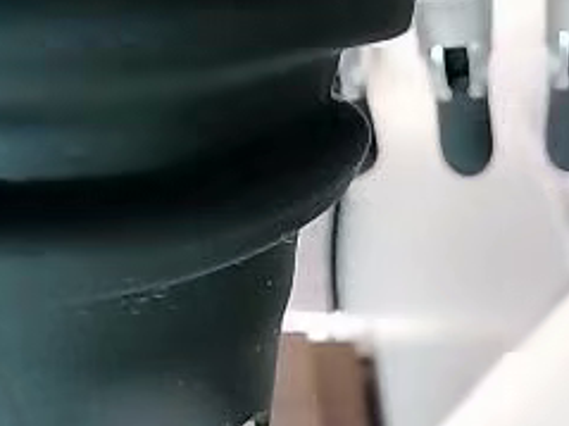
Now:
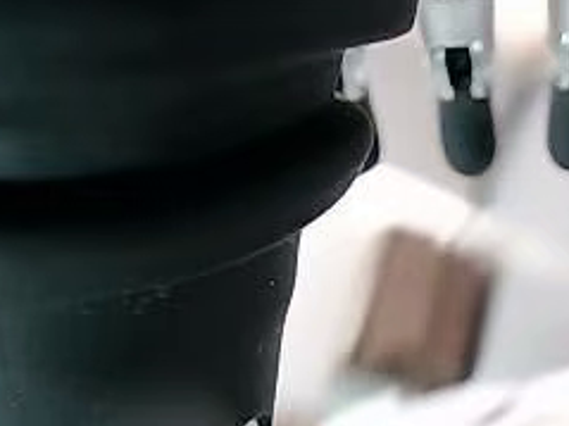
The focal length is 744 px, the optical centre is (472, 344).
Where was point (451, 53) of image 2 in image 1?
on the gripper
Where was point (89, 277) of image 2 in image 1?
on the gripper
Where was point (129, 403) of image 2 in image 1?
on the gripper
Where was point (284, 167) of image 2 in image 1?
on the gripper
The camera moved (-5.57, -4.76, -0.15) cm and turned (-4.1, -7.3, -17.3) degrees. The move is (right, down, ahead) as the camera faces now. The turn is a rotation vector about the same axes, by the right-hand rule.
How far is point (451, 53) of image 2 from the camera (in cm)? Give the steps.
In image 1: it moves with the camera, so can't triangulate
Depth ≈ 15.9 cm
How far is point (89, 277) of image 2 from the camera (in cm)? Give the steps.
In image 1: it moves with the camera, so can't triangulate
Depth ≈ 5.2 cm
